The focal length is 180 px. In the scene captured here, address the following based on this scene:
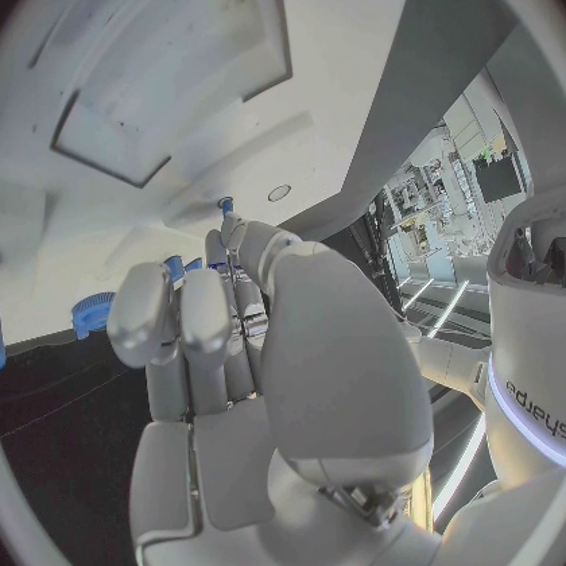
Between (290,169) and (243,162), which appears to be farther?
(290,169)

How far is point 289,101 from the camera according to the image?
7.5cm

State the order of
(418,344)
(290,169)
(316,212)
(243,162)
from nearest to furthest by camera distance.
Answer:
(243,162) < (290,169) < (316,212) < (418,344)

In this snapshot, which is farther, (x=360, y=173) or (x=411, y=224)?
(x=411, y=224)

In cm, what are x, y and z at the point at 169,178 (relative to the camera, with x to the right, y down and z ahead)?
(-6.3, -4.6, 8.2)

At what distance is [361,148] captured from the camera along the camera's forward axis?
15.4cm

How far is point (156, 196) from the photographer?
0.09 meters

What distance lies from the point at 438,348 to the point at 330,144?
483 mm

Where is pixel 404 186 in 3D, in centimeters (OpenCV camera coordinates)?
(243.6, -155.9, 295.6)

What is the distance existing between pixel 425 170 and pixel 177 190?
3.71m

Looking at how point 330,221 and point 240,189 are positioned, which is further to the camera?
point 330,221

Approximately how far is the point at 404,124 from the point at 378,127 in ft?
0.14

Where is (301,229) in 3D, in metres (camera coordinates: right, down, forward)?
(0.036, -0.086, 0.358)

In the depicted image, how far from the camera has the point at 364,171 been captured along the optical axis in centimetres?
21.6

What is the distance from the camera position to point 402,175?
2.66 meters

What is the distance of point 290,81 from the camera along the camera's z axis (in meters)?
0.06

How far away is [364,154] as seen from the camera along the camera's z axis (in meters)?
0.17

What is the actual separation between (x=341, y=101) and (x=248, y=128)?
0.06 metres

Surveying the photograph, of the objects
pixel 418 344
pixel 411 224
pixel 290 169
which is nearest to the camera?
pixel 290 169

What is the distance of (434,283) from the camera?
3.49m

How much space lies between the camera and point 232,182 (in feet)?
0.38

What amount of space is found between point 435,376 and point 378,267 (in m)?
0.40

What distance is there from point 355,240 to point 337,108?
2.079 feet
